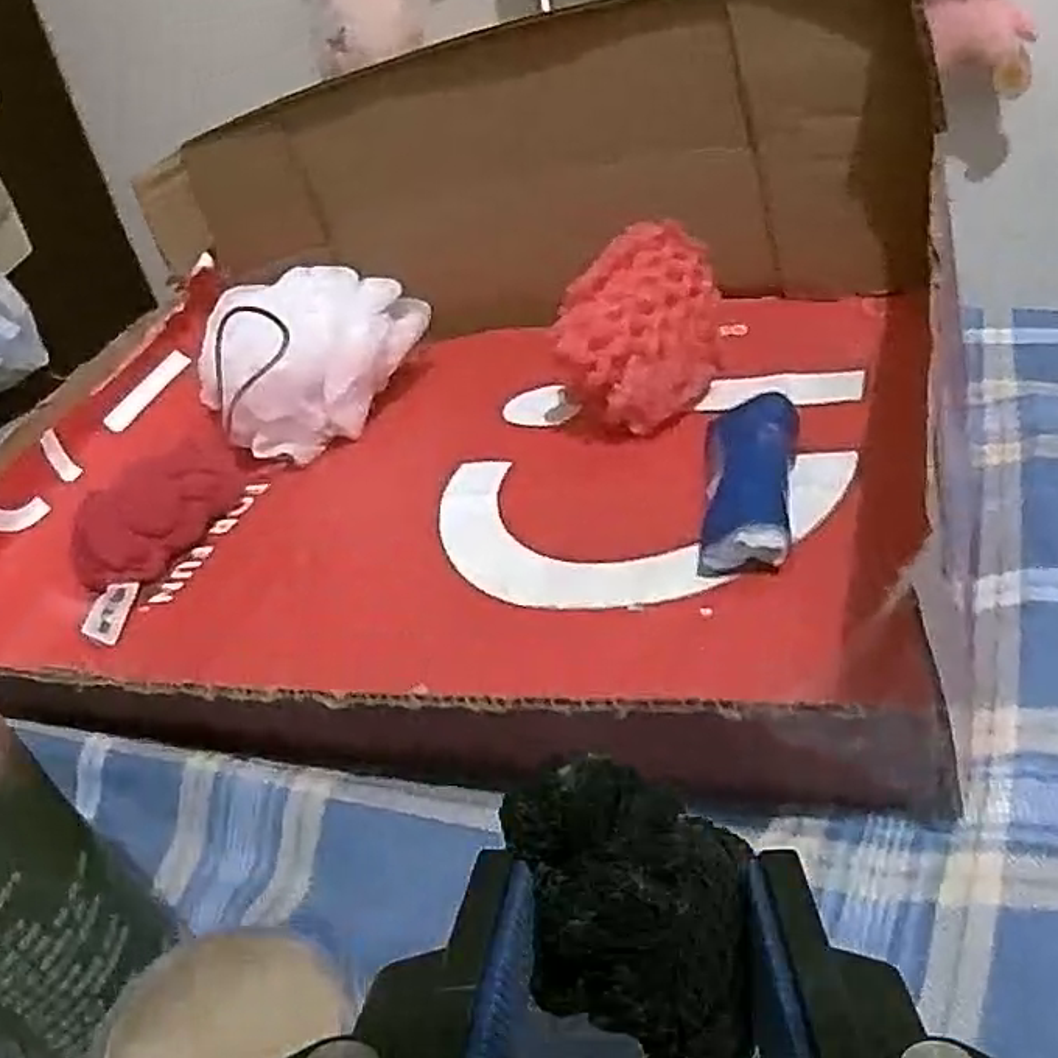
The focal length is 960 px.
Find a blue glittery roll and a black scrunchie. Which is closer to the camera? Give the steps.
Blue glittery roll: pixel (746, 525), depth ≈ 25.0 cm
Black scrunchie: pixel (641, 882), depth ≈ 11.0 cm
Comparison: 11.0 < 25.0
Answer: black scrunchie
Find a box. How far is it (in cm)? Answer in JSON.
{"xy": [478, 595], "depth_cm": 27.9}
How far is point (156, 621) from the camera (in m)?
0.315
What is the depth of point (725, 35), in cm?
31.1
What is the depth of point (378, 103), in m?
0.363
